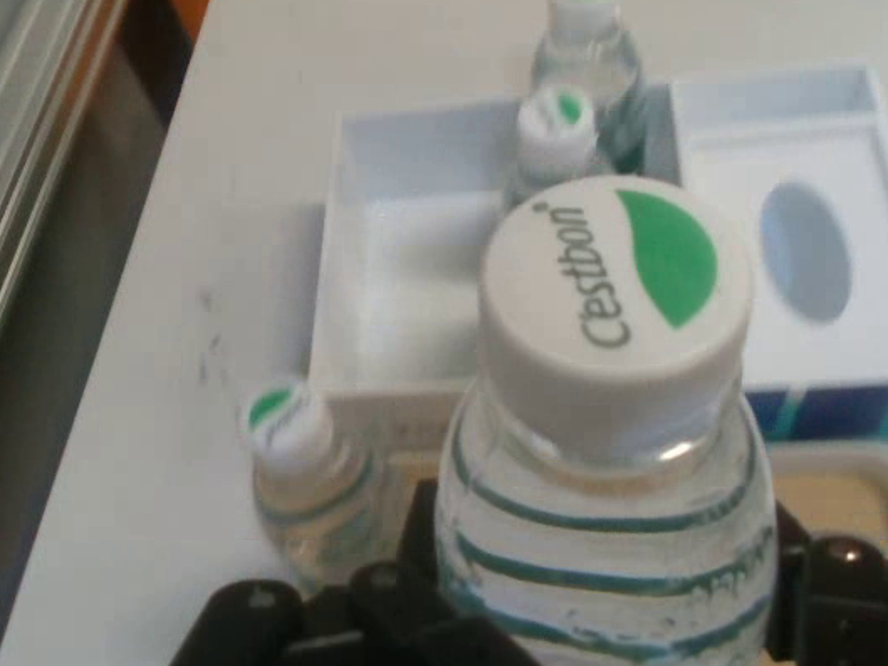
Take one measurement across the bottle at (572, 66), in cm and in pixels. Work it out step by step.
Physical span ≈ 5.1 cm
Edges: (534, 66), (640, 66)
Span in pixels = 640 - 534 = 106 px
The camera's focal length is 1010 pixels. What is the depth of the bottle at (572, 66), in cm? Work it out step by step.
Depth = focal length × physical span / span in pixels = 1010 × 5.1 / 106 = 48.6 cm
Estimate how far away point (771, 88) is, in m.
0.581
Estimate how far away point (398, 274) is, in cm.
62.4
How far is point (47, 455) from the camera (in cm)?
94.3
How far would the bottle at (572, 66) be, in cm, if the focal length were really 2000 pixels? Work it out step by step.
Depth = focal length × physical span / span in pixels = 2000 × 5.1 / 106 = 96.2 cm
